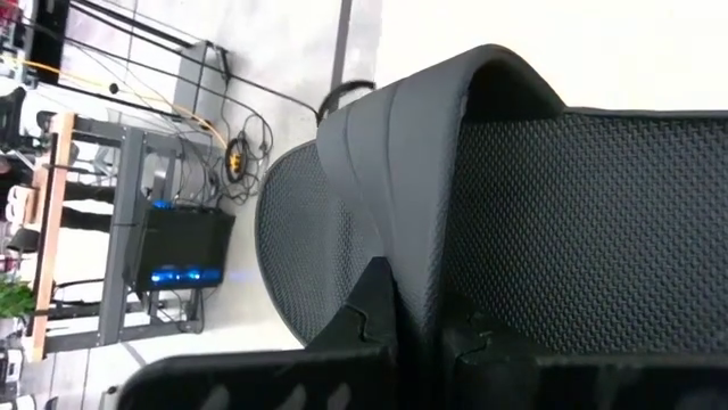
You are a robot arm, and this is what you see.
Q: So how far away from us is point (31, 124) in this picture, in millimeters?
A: 2025 millimeters
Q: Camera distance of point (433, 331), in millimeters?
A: 72 millimeters
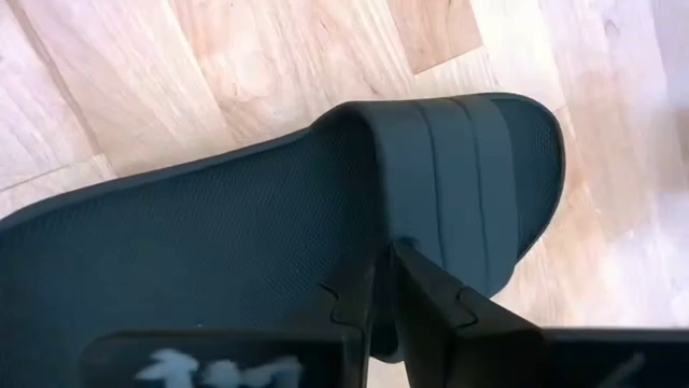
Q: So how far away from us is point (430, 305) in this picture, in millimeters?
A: 67 millimeters
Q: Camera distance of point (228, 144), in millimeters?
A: 151 millimeters
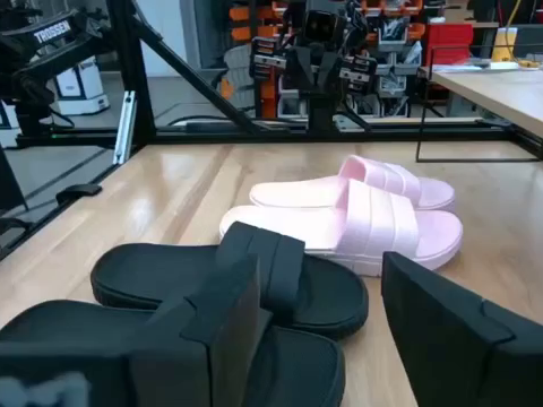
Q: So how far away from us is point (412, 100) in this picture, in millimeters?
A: 2132 millimeters
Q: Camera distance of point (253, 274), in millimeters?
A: 90 millimeters
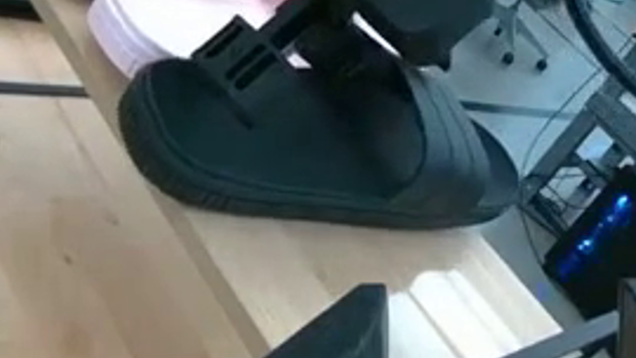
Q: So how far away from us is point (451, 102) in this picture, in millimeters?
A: 442 millimeters
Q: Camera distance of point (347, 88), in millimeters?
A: 426 millimeters
